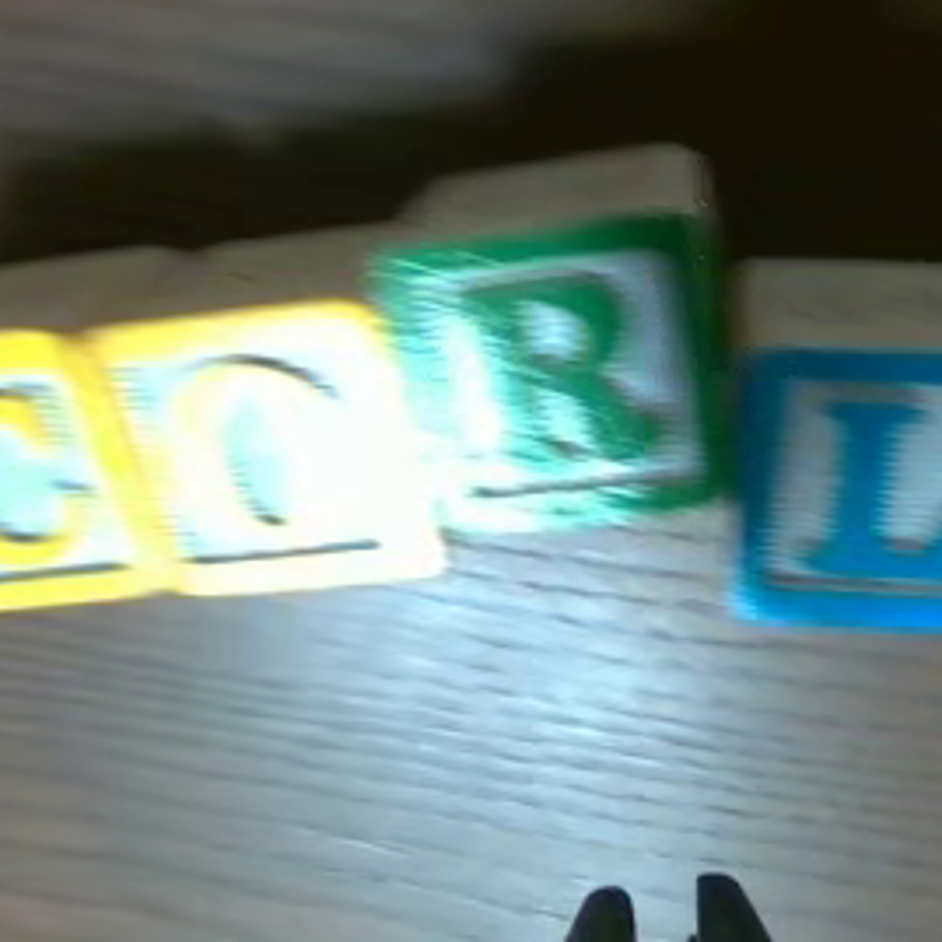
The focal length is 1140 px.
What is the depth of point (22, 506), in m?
0.115
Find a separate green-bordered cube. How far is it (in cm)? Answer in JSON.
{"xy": [548, 295], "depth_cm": 10.1}
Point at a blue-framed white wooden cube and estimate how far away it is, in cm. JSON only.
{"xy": [905, 383], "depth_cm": 10.3}
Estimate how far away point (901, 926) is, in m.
0.178
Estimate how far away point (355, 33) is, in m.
0.119
